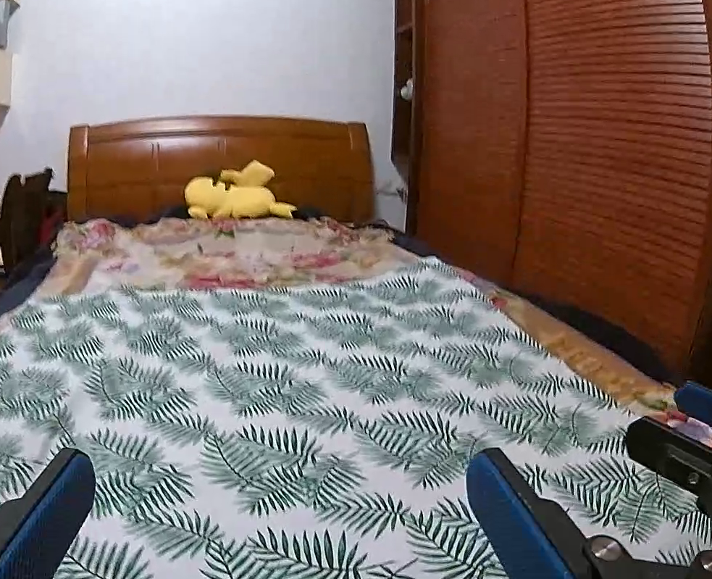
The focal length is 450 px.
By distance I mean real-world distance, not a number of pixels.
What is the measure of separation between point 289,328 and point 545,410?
49.2 cm

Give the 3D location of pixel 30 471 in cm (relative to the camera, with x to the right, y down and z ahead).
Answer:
(-35.4, 19.8, 36.7)

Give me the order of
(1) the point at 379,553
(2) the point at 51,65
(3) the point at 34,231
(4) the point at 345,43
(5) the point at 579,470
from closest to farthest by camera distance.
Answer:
(1) the point at 379,553
(5) the point at 579,470
(3) the point at 34,231
(2) the point at 51,65
(4) the point at 345,43

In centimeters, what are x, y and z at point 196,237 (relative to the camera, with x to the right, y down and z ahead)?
(-54.6, -18.8, 147.5)

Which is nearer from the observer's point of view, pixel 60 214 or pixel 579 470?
pixel 579 470

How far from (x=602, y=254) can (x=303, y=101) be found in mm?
1453

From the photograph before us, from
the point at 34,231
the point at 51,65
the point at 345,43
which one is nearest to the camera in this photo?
the point at 34,231

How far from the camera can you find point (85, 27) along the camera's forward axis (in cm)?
144.6

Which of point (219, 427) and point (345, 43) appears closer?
point (219, 427)

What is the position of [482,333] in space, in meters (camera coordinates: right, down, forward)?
(0.256, 0.084, 0.871)

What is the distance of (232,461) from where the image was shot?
459 mm

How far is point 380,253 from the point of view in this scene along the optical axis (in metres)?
1.452

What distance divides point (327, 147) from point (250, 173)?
397 mm

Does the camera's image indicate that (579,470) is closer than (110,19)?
Yes

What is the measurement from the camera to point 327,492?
17.00 inches

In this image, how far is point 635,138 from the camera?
2.652 feet

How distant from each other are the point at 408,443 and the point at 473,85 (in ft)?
4.140

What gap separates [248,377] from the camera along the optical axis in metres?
0.659

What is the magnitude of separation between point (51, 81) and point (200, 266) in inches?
48.09

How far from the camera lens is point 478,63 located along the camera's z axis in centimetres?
132.5

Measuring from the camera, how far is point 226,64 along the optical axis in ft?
5.680

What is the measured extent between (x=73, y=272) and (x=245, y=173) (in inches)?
32.38

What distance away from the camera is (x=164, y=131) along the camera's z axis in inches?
66.15
